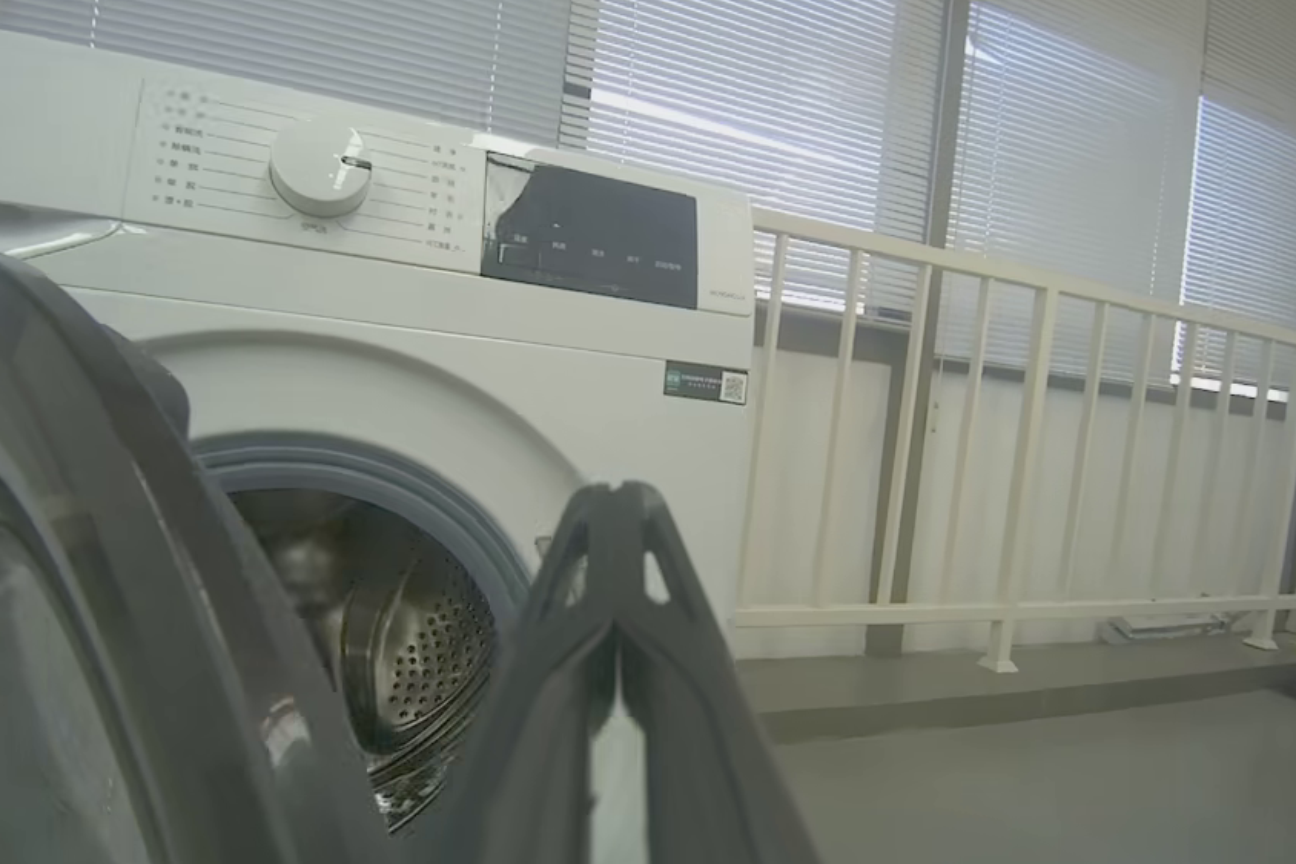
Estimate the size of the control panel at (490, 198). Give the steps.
True span ≈ 36.7 cm
Edges: (133, 142), (749, 239)
Apparent span = √((749 - 133)² + (239 - 142)²) = 624 px
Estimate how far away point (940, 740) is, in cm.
143.5
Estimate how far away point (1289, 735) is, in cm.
152.8
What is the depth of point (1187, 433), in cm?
169.4
